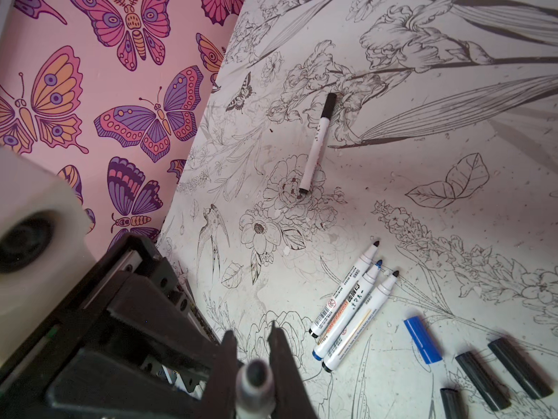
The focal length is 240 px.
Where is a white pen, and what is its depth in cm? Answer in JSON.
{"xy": [306, 180], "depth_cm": 32.9}
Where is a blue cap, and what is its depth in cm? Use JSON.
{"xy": [431, 356], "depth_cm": 20.2}
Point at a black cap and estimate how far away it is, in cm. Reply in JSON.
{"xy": [525, 375], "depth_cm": 16.7}
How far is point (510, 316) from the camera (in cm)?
18.4
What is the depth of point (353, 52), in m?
0.336
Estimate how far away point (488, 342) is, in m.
0.189
